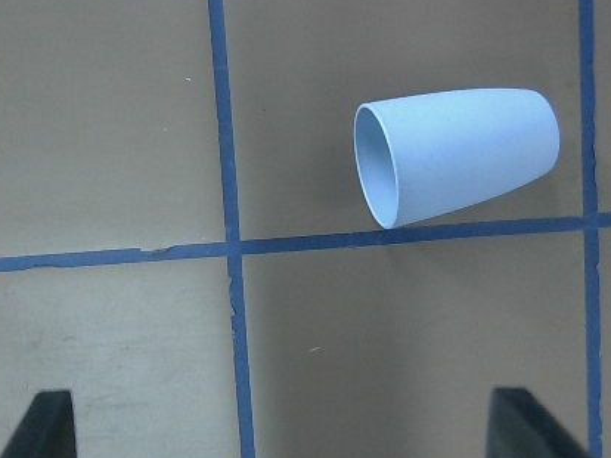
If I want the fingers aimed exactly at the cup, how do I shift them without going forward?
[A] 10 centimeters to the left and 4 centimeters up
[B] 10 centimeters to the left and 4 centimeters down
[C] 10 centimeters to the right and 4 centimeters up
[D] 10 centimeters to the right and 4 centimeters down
[C] 10 centimeters to the right and 4 centimeters up

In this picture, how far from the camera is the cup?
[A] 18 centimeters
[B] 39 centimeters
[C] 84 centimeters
[B] 39 centimeters

